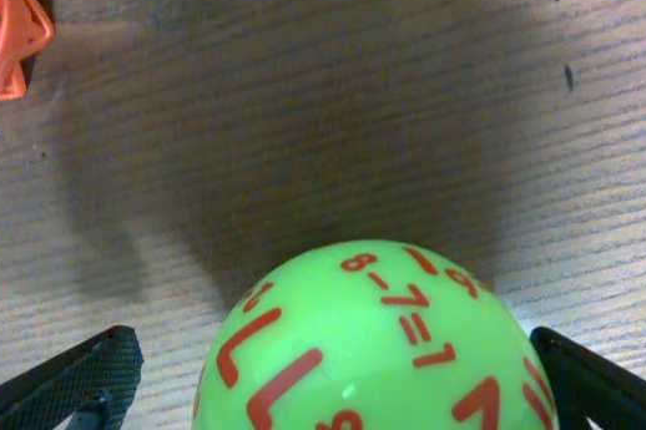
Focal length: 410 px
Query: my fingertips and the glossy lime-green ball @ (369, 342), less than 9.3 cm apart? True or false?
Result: true
